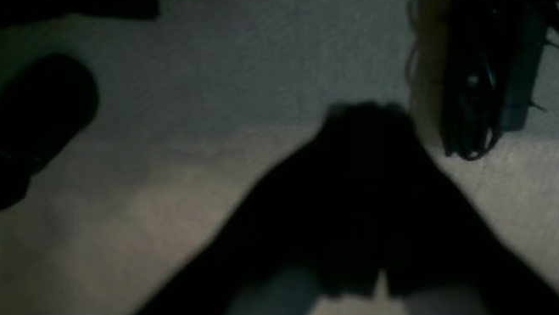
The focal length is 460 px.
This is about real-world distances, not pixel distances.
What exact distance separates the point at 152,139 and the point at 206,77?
0.157 metres

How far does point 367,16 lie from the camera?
58.8 centimetres

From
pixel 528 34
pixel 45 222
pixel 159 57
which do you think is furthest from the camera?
pixel 45 222

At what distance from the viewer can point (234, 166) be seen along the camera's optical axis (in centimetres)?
78.6

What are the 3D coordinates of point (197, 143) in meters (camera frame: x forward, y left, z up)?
(0.768, 0.126, 0.022)

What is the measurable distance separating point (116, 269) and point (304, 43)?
66.3 cm

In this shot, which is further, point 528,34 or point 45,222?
point 45,222

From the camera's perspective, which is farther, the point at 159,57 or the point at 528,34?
the point at 159,57

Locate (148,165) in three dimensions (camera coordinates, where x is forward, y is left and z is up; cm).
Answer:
(81.5, 21.1, -1.3)

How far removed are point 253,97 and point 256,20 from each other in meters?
0.117

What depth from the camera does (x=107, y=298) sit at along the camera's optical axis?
1096 millimetres

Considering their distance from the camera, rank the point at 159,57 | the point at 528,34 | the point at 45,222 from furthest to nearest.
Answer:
the point at 45,222 → the point at 159,57 → the point at 528,34

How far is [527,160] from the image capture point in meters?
0.699

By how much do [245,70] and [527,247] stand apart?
2.009 feet

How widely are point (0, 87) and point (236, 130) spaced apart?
350mm

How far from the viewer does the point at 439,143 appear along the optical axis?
2.246ft

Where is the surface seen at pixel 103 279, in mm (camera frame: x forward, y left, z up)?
(1053, 368, -261)

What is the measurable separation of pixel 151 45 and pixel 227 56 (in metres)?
0.104

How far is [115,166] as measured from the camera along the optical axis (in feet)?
2.725

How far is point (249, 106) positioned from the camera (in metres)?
0.706

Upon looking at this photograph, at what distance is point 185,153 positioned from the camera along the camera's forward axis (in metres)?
0.785

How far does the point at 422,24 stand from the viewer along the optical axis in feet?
1.900
